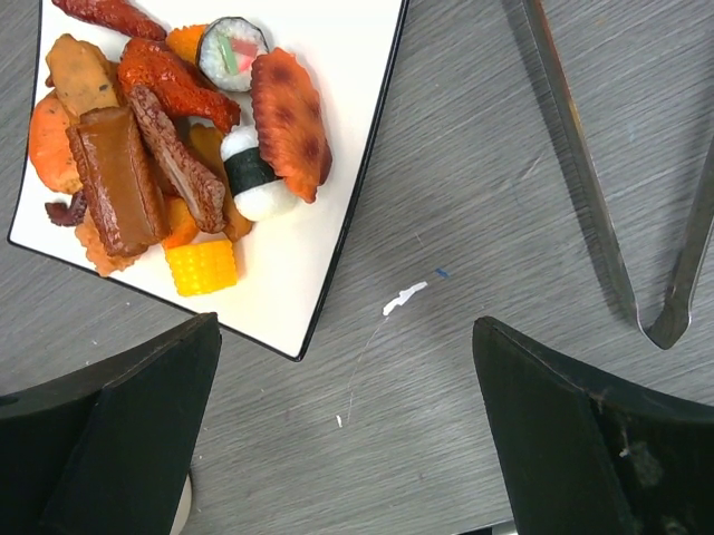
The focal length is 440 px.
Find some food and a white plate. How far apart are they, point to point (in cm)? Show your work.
Food: pixel (286, 99), depth ≈ 20.7 cm
White plate: pixel (346, 41), depth ≈ 21.8 cm
Gap in the image plane ≈ 4.4 cm
Depth gap = 21.8 - 20.7 = 1.1 cm
Straight-line distance = sqrt(gap in the image plane^2 + depth gap^2) = sqrt(4.4^2 + 1.1^2) = 4.5 cm
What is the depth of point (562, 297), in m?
0.230
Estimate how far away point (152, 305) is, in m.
0.295
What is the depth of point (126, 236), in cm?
22.7
